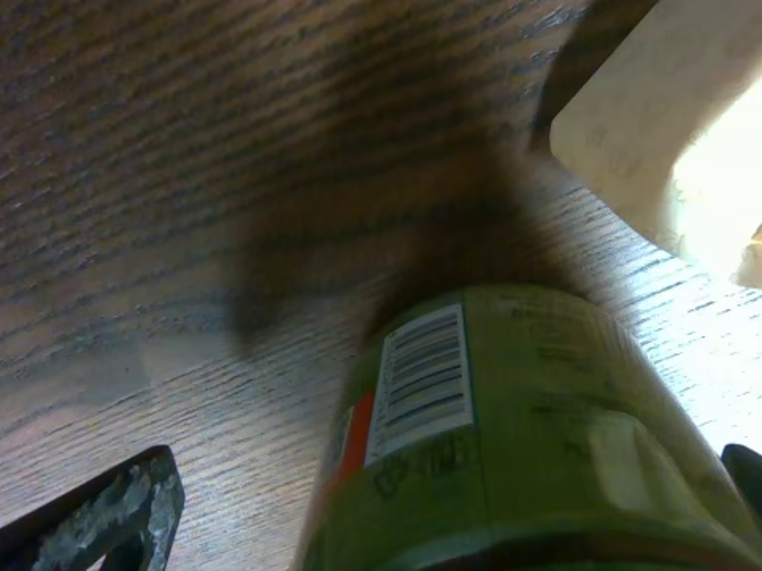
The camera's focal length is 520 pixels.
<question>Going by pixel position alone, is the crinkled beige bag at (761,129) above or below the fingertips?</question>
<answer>Above</answer>
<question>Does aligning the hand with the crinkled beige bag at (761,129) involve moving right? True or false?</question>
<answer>True</answer>
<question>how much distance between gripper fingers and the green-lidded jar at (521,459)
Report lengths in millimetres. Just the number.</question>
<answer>43</answer>
